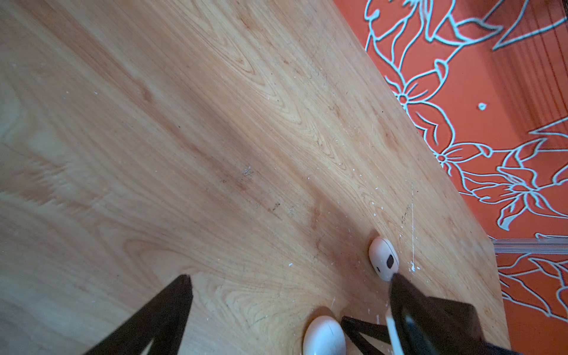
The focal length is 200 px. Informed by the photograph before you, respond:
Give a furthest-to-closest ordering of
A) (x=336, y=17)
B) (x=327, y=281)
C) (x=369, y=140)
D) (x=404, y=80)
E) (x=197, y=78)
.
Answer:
1. (x=404, y=80)
2. (x=336, y=17)
3. (x=369, y=140)
4. (x=327, y=281)
5. (x=197, y=78)

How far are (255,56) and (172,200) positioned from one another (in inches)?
7.88

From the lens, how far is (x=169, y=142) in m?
0.176

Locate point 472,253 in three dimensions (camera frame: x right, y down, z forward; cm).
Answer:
(53.1, 22.4, 57.5)

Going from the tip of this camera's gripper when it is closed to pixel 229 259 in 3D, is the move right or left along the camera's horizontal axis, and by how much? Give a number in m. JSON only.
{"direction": "left", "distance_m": 0.053}

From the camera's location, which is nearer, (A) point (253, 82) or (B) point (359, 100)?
(A) point (253, 82)

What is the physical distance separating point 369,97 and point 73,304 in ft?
1.606

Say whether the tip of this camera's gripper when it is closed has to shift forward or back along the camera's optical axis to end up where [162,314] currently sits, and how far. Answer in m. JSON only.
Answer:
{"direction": "back", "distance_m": 0.019}

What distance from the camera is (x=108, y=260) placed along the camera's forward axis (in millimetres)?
135

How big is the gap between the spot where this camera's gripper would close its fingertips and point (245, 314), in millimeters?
114

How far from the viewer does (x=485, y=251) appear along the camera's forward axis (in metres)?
0.651

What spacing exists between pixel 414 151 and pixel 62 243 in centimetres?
60.6

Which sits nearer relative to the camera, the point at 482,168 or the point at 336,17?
the point at 336,17

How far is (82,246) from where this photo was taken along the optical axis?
0.425ft

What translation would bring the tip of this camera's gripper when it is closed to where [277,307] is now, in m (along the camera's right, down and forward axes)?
(-0.011, 0.075, 0.101)

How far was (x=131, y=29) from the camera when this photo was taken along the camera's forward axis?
18.1 centimetres

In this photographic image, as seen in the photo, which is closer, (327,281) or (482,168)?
(327,281)

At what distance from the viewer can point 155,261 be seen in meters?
0.149

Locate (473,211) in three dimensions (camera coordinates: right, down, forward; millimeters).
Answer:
(666, 137, 717)

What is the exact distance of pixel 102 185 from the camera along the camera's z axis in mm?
143

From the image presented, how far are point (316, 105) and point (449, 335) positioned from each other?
0.291 metres

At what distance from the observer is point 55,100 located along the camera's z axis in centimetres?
13.9

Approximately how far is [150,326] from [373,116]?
1.476 feet

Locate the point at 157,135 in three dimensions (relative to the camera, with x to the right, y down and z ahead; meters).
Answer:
(-0.113, -0.029, 0.172)

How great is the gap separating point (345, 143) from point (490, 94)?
421mm

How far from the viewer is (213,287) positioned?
0.548ft

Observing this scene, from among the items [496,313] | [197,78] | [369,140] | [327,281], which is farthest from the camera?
[496,313]
